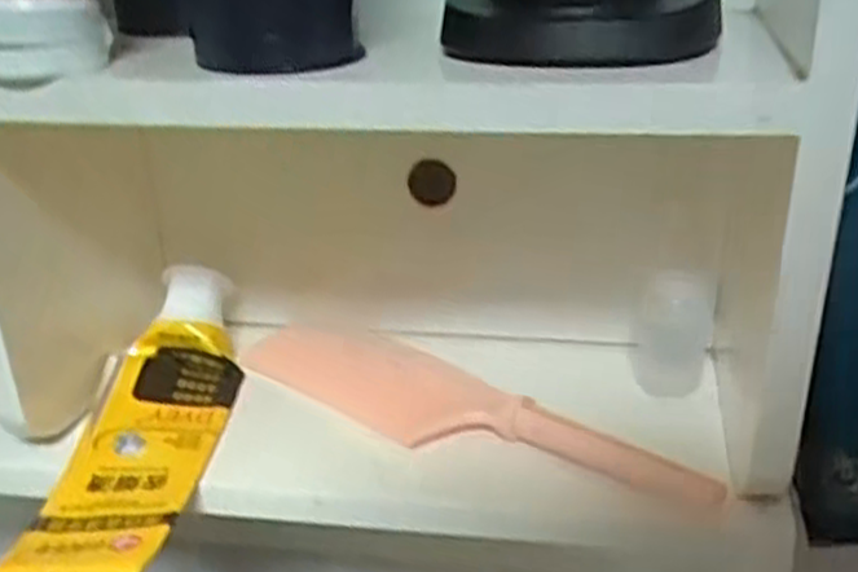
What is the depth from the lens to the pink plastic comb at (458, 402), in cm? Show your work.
Edges: (294, 327), (710, 508)
Real size across the line of sight ≈ 15.6 cm
Size in the image = √((710 - 294)² + (508 - 327)²) = 454 px
Focal length ≈ 970 px
Distance = focal length × real size / size in the image = 970 × 15.6 / 454 = 33.3 cm
